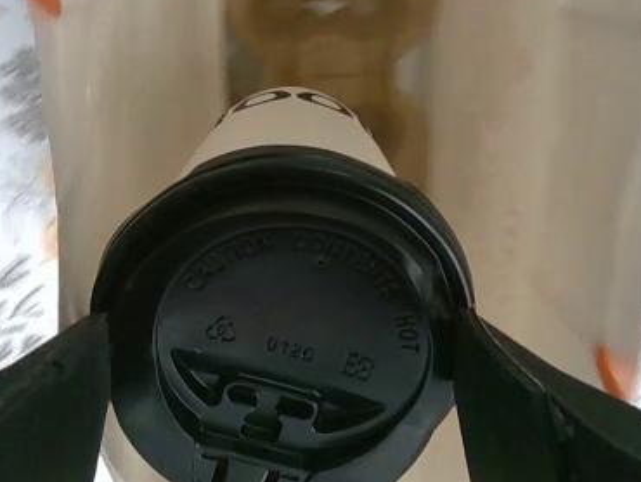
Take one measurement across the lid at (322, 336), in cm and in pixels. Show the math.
True span ~ 7.6 cm
Endpoints: (93, 297), (450, 359)
Span in the image = sqrt((450 - 93)**2 + (359 - 297)**2) = 362 px
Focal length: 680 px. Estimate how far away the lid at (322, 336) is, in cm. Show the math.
Distance from the camera = focal length * true span / span in the image = 680 * 7.6 / 362 = 14.3 cm
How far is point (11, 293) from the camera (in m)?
0.386
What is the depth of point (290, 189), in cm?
13.6
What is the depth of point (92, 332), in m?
0.130
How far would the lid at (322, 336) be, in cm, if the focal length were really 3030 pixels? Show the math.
Distance from the camera = focal length * true span / span in the image = 3030 * 7.6 / 362 = 63.6 cm
